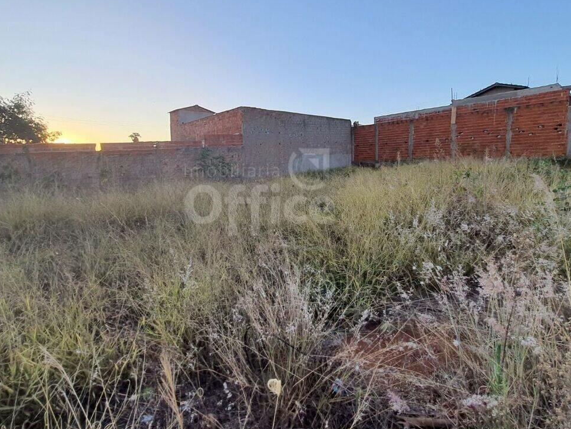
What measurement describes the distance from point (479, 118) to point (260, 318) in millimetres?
11601

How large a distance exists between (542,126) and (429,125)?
10.1ft

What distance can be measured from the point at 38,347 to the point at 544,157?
1192cm

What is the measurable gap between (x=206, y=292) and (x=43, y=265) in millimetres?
1498

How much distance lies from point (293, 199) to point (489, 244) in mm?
2225

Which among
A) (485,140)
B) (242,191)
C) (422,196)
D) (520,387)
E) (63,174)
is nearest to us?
(520,387)

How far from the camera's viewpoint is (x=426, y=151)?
10.9m

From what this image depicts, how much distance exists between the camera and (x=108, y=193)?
15.2 ft

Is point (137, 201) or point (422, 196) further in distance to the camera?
point (137, 201)

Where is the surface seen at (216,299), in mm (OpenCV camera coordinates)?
(-406, 467, 1490)

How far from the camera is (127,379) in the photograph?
1.14 meters

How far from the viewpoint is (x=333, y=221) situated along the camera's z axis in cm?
264

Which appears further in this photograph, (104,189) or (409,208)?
(104,189)

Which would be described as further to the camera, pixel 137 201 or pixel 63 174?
pixel 63 174

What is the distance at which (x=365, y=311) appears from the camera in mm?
1286

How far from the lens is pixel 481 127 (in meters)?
9.79

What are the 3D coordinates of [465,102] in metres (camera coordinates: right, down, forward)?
(7.47, -4.83, 11.54)

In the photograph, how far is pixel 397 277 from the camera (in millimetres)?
1894

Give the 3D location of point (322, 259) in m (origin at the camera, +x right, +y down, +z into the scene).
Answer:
(0.25, 0.32, 2.04)

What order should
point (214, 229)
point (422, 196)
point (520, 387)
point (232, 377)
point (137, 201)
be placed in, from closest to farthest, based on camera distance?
point (520, 387) < point (232, 377) < point (214, 229) < point (422, 196) < point (137, 201)

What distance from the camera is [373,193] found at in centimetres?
323

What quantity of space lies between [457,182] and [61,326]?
4203 mm

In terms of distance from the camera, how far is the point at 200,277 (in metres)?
1.57
